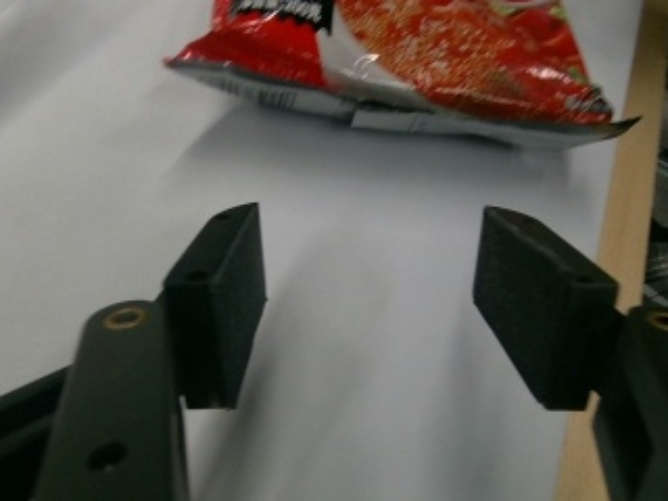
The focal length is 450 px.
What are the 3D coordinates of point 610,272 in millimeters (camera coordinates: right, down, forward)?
(115, 9, 186)

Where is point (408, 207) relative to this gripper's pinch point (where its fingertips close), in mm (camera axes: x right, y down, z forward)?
(15, -17, 52)

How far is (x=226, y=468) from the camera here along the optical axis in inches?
4.47

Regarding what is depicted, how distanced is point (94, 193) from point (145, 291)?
1.49 inches

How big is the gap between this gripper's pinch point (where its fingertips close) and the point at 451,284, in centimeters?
5.0

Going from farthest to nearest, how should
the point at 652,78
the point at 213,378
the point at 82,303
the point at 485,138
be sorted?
the point at 652,78, the point at 485,138, the point at 82,303, the point at 213,378

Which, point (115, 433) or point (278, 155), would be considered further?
point (278, 155)

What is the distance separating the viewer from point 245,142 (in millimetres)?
163

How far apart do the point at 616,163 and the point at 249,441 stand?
0.694ft

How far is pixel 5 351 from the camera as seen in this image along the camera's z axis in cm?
11.7

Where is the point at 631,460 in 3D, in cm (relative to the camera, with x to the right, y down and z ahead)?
(4.4, 3.1, 6.6)

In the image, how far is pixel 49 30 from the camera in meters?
0.17

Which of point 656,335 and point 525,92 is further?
point 525,92

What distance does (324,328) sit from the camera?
136 millimetres

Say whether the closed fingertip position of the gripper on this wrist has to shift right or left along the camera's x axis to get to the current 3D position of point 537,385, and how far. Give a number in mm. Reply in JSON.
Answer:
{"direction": "right", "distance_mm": 27}

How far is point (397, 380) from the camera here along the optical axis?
13.3cm

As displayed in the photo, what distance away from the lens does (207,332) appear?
0.07m

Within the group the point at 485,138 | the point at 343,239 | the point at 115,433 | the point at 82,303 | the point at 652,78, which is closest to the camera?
the point at 115,433

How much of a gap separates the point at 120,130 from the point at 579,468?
18.9cm

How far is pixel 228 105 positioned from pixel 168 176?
0.126ft

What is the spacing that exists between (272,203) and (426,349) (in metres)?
0.07

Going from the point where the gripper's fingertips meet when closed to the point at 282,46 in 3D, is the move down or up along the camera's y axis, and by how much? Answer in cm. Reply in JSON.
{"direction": "up", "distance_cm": 6.4}

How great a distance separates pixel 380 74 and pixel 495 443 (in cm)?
11.7

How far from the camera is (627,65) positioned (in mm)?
237

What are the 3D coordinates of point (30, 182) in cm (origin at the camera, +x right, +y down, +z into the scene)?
(-9.4, -2.1, 14.0)

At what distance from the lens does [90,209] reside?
0.458 ft

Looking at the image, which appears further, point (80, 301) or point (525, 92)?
point (525, 92)
